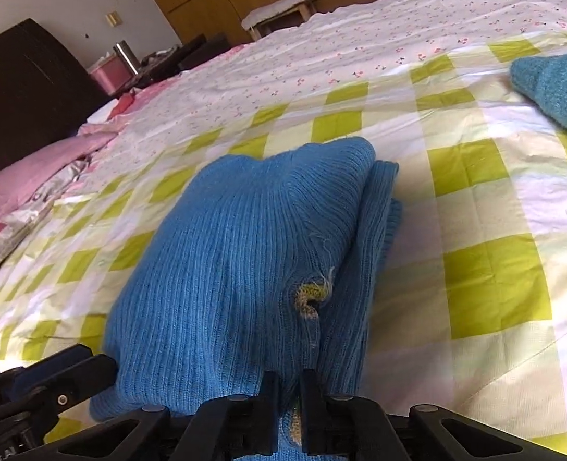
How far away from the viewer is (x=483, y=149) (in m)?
0.26

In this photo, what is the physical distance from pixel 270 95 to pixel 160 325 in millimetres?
511

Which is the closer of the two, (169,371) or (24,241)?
(169,371)

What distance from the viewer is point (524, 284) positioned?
171mm

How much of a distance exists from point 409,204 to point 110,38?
2.07m

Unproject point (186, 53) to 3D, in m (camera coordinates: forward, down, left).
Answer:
(1.615, -0.820, 0.439)

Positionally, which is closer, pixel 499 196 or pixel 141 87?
pixel 499 196

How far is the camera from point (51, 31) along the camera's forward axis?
4.608 feet

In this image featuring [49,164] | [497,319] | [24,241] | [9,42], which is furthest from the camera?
[9,42]

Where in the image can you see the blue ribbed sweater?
[249,259]

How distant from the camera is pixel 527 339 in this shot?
0.15m

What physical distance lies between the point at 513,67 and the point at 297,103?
0.29m

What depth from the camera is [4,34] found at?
1129mm

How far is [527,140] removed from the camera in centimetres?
25.0

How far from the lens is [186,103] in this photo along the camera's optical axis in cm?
88.7

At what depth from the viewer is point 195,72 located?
1216mm

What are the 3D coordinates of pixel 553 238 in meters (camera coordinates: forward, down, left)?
(0.181, -0.001, -0.151)

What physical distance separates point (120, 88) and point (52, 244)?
45.80 inches
